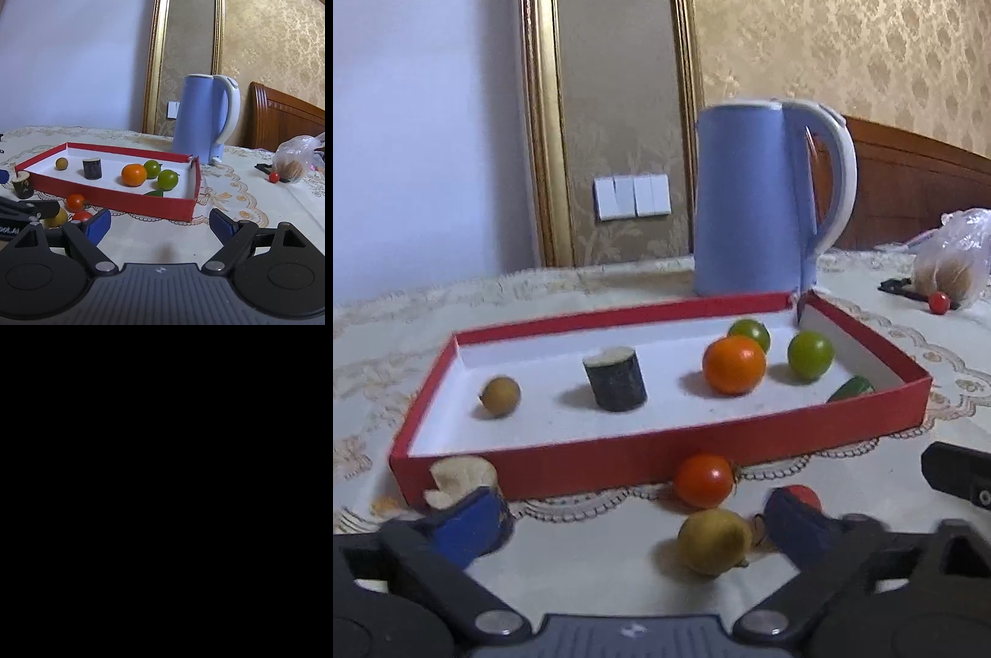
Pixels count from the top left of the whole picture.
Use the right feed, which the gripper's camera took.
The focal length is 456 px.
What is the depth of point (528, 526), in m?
0.20
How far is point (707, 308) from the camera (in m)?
0.39
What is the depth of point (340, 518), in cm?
20.2
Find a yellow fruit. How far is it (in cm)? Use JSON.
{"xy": [714, 540], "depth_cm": 16.3}
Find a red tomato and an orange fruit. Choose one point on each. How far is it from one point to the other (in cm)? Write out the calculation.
Red tomato: at (705, 481), depth ~ 20.0 cm
Orange fruit: at (734, 364), depth ~ 29.0 cm
Difference across the image ~ 6.5 cm
Depth difference = 29.0 - 20.0 = 9.0 cm
Distance = sqrt(difference across the image**2 + depth difference**2) = sqrt(6.5**2 + 9.0**2) = 11.1 cm
